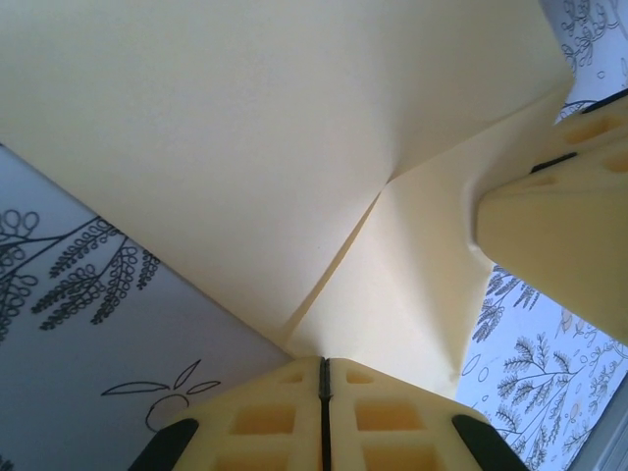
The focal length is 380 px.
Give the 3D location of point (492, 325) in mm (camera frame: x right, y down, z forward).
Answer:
(67, 34, 145)

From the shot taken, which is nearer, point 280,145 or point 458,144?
point 280,145

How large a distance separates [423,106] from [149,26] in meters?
0.068

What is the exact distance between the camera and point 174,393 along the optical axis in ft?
0.256

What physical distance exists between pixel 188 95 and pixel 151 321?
4.3 cm

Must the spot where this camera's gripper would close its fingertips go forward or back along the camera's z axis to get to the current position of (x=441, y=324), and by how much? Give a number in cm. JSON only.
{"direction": "forward", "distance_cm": 2.6}

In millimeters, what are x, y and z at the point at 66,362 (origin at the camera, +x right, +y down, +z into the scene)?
(-44, 22, 66)

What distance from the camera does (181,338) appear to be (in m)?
0.077

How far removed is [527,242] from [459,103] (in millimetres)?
49

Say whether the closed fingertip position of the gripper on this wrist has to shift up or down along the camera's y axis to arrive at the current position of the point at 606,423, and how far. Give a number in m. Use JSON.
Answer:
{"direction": "down", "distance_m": 0.090}

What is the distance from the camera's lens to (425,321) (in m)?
0.116

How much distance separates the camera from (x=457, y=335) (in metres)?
0.126

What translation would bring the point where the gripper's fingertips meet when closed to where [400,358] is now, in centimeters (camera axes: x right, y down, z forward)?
(2.3, 0.3, 2.1)

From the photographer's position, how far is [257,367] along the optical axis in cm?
8.9

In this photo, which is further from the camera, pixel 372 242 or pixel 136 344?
pixel 372 242

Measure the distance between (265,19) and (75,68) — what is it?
36mm

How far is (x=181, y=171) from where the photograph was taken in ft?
0.234

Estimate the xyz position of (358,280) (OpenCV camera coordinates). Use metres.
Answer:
(0.011, 0.011, 0.099)

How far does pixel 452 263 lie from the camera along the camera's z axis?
11.2cm

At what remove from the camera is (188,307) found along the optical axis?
7.7 centimetres

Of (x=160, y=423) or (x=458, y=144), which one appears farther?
(x=458, y=144)

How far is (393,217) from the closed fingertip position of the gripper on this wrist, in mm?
44

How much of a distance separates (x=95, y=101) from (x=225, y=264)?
3.7cm

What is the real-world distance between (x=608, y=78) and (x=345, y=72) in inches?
5.91

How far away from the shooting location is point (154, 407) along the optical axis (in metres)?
0.076
